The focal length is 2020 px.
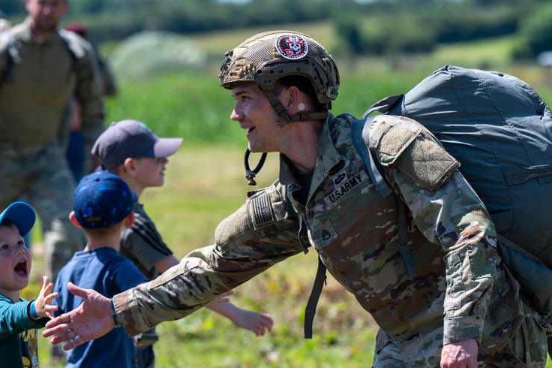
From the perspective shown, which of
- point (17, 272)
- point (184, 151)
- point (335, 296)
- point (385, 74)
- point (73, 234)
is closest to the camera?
point (17, 272)

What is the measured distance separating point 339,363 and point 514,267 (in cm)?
808

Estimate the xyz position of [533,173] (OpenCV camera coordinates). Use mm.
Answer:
(907, -38, 7126)

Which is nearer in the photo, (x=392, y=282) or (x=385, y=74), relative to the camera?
(x=392, y=282)

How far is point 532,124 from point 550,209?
41 cm

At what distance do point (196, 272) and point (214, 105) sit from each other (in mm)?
53658

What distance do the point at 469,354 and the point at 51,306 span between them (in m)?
1.50

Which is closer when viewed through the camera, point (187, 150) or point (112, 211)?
point (112, 211)

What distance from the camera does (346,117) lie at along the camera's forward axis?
7636 mm

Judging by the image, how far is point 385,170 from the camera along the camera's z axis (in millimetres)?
7125

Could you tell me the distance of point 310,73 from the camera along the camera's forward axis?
731 cm

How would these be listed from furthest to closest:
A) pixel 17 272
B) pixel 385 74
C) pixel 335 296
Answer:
pixel 385 74 → pixel 335 296 → pixel 17 272

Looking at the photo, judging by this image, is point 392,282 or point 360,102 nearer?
point 392,282

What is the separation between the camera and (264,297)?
62.3 ft

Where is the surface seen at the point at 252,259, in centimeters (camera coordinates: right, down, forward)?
(-9, 30, 801)

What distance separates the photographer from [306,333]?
803 centimetres

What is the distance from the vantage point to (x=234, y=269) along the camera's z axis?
318 inches

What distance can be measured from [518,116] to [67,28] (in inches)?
619

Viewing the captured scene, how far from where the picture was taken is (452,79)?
7.41m

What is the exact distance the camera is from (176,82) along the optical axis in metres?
70.0

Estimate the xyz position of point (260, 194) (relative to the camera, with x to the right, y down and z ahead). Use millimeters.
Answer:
(-60, 40, 7883)

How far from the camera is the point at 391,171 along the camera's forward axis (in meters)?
7.04

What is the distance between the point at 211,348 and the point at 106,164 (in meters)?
5.92
